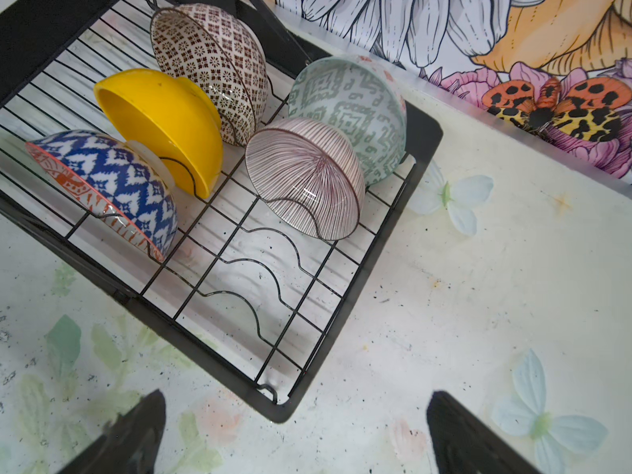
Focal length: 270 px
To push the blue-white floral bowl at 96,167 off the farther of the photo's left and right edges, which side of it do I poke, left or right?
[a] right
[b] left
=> b
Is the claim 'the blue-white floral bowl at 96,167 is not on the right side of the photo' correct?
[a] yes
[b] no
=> a
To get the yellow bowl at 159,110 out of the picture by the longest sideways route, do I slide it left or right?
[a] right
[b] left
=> a
